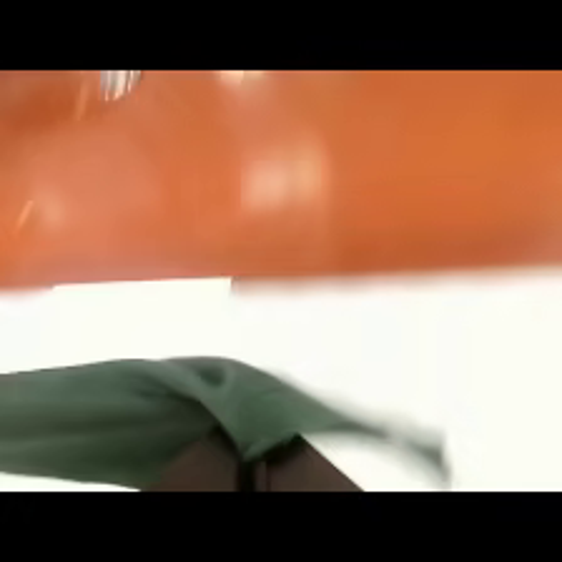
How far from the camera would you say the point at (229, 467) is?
I'd estimate 5.8in.
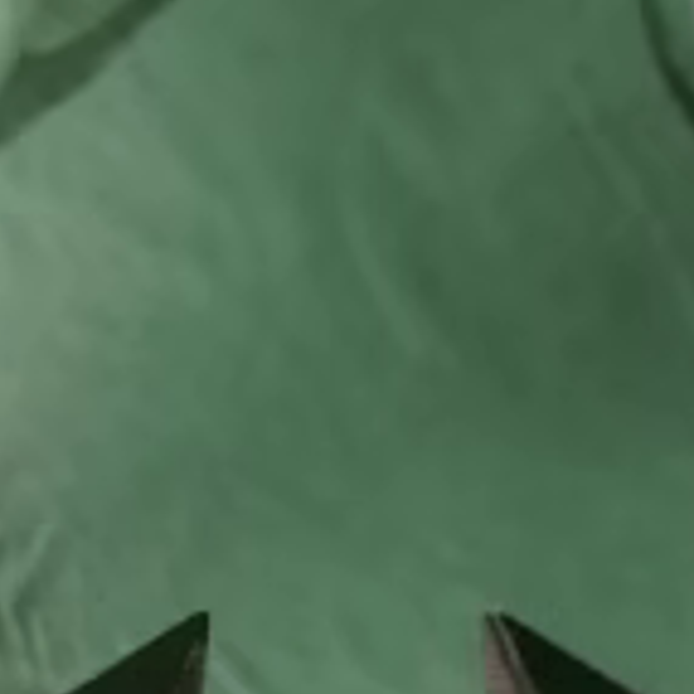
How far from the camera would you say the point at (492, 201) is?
I'd estimate 9.0in.
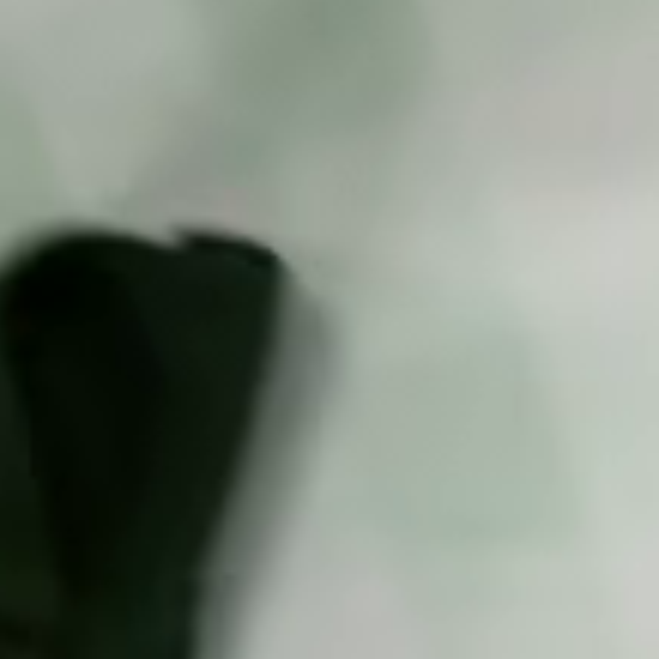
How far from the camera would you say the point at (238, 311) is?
I'd estimate 10.3in.
